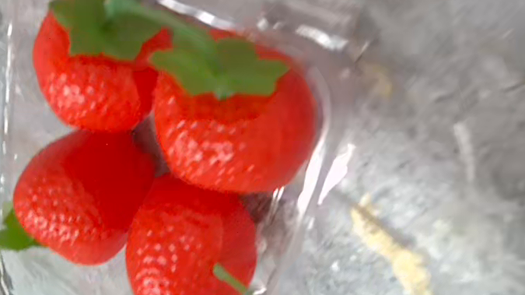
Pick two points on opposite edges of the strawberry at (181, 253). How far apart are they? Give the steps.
Real size ≈ 3.6 cm
Endpoints: (127, 238), (253, 274)
Apparent size = √((253 - 127)² + (274 - 238)²) = 131 px
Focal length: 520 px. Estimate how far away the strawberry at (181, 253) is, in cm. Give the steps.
Depth = focal length × real size / apparent size = 520 × 3.6 / 131 = 14.3 cm
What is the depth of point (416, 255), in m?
0.14
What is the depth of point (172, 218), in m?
0.14
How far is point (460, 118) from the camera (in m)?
0.12
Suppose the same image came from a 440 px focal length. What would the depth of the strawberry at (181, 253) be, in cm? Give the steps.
Depth = focal length × real size / apparent size = 440 × 3.6 / 131 = 12.1 cm
